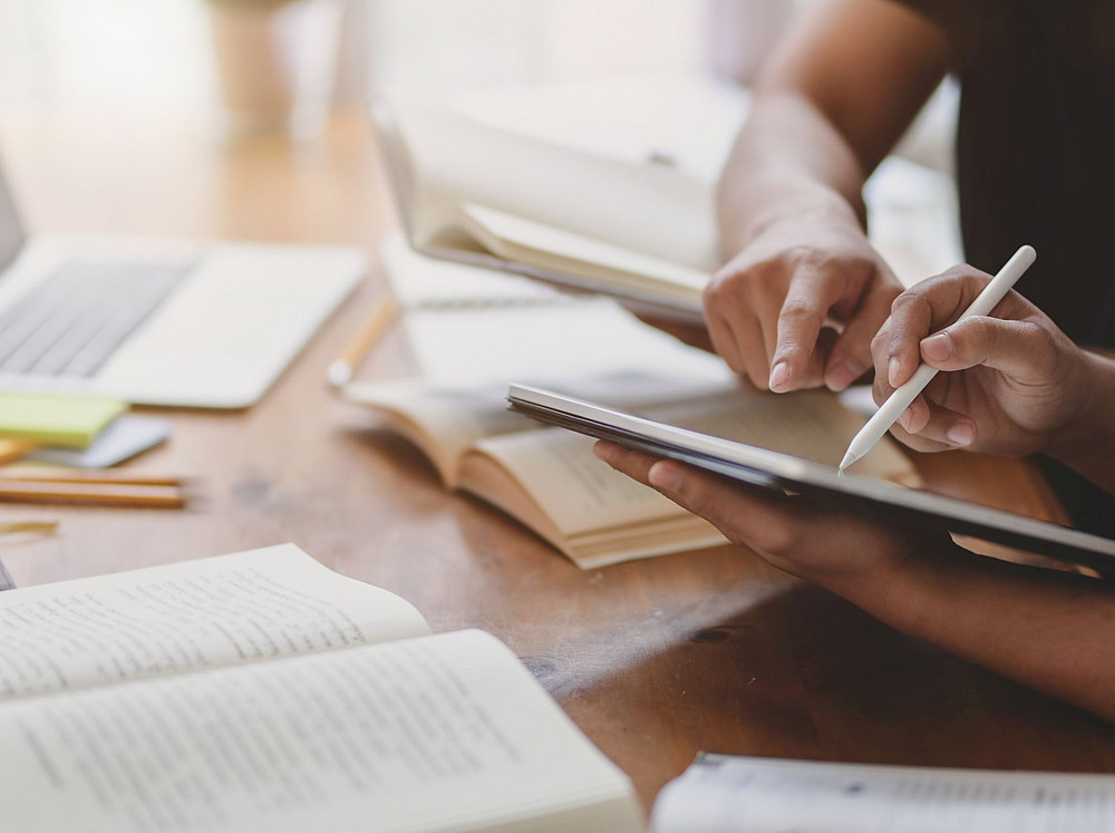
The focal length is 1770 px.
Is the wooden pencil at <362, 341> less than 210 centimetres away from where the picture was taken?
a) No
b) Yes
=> b) Yes
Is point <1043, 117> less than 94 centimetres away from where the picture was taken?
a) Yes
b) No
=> b) No
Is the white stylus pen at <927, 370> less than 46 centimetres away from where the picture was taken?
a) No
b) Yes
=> a) No
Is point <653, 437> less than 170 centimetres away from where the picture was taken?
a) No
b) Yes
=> b) Yes
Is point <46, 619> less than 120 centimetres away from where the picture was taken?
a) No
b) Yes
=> b) Yes
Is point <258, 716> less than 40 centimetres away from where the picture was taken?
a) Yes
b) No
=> b) No
